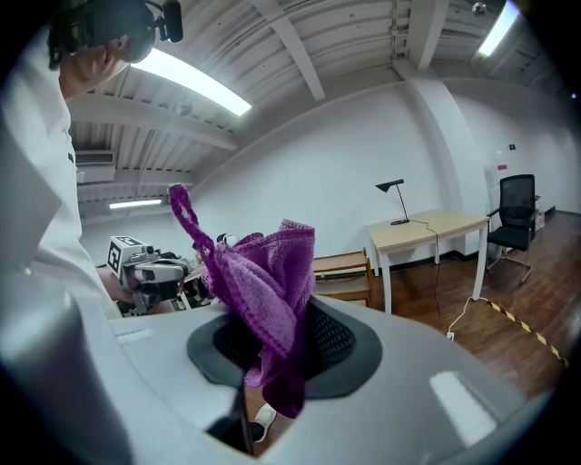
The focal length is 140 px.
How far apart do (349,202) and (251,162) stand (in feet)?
5.72

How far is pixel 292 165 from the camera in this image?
1888mm

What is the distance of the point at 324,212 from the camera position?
1.84 meters

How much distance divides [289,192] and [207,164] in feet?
6.86

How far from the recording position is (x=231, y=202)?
8.417 ft

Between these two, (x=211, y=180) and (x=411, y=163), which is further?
(x=211, y=180)

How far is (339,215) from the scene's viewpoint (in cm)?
176.0

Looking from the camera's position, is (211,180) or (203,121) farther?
(211,180)

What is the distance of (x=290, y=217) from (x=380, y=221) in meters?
1.25

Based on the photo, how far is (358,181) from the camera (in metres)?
1.57

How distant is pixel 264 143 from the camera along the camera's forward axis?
2.00 meters

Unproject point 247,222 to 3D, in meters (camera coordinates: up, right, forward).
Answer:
(0.141, -0.812, 2.470)

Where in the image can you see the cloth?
(264, 281)

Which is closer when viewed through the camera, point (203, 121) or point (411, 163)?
point (411, 163)

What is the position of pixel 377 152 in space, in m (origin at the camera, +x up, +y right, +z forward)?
(0.965, 1.057, 1.388)

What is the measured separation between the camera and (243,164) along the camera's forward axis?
2256 millimetres

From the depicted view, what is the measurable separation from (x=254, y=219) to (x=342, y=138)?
185.9cm

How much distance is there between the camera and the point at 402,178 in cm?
132.5
